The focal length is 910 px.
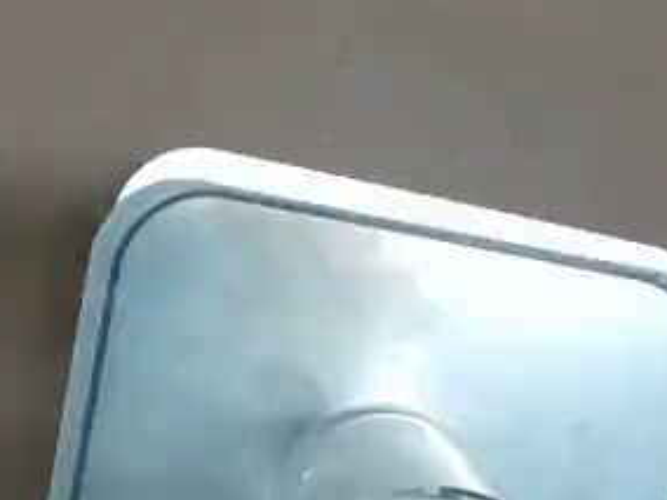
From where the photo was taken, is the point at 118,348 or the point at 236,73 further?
the point at 236,73

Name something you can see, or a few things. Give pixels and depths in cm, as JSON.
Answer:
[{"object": "white electronic scale", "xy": [214, 306], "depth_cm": 19.8}]

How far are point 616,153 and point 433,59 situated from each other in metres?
0.053

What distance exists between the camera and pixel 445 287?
202 millimetres

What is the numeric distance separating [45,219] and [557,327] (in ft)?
0.408

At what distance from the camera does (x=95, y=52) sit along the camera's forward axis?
22.1 cm

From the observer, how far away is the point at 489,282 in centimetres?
20.3

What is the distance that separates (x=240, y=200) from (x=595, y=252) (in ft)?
0.265

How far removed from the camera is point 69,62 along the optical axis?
220mm

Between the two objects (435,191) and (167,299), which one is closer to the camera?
(167,299)

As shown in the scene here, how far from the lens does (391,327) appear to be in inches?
7.93

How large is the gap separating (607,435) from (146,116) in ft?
0.434

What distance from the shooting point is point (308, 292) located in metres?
0.200

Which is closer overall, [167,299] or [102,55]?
[167,299]

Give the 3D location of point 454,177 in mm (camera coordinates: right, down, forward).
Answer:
(31, -18, 229)

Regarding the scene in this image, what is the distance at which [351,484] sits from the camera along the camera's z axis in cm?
19.2

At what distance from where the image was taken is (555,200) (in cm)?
23.2

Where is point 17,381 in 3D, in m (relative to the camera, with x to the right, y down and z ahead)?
(-0.078, 0.032, 0.225)
